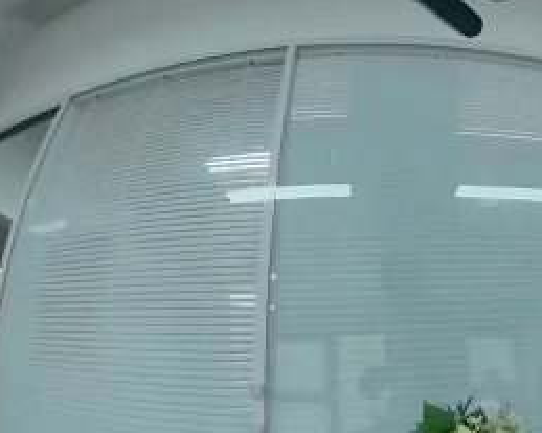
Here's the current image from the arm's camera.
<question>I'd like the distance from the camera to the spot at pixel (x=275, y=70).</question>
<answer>Roughly 1213 mm</answer>
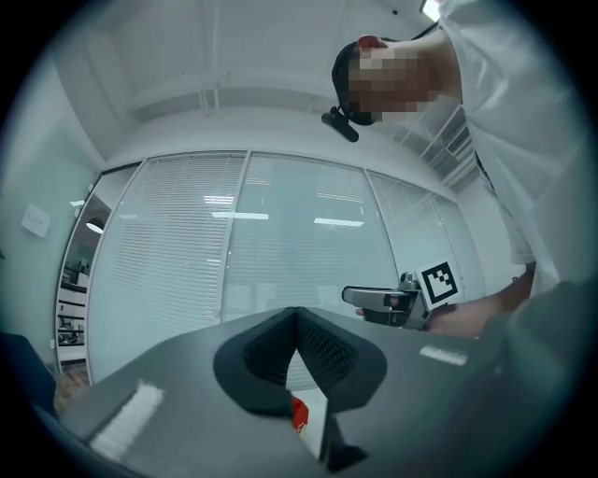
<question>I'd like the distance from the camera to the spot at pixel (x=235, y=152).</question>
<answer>Roughly 1027 mm</answer>
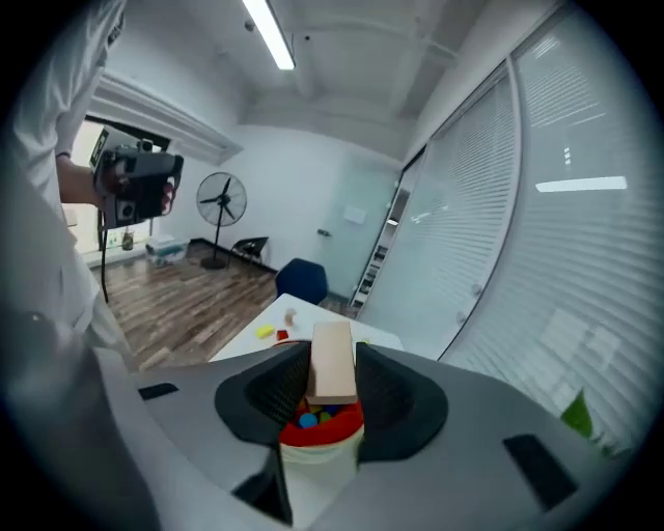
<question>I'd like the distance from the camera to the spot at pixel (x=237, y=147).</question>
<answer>Roughly 2166 mm</answer>
